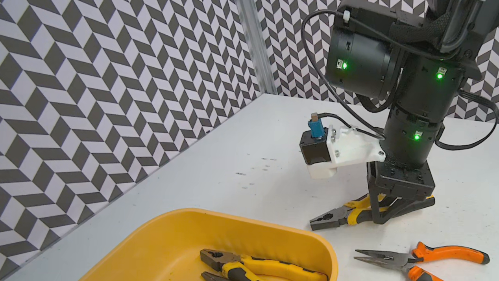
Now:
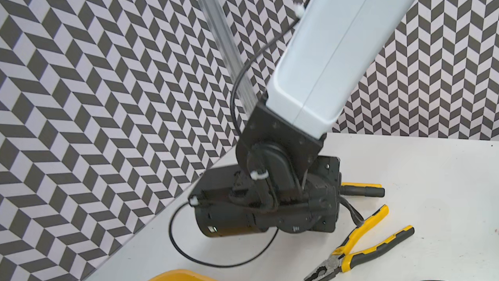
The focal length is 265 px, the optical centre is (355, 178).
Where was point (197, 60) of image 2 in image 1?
[214, 10]
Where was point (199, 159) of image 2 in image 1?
[207, 115]
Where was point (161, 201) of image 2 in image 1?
[166, 154]
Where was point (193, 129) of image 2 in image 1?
[204, 83]
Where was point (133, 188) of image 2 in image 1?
[138, 134]
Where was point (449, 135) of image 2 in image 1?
[465, 118]
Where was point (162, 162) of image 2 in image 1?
[170, 112]
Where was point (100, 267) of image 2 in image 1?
[99, 212]
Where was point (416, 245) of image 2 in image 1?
[441, 213]
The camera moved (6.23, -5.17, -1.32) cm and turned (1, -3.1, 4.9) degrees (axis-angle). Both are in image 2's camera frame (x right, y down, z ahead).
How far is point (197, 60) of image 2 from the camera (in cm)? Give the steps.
In image 1: (214, 10)
Lens distortion: small, but non-square pixels can throw off triangulation
Depth ~ 60.7 cm
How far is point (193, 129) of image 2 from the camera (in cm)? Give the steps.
In image 1: (204, 83)
Lens distortion: small, but non-square pixels can throw off triangulation
Depth ~ 61.5 cm
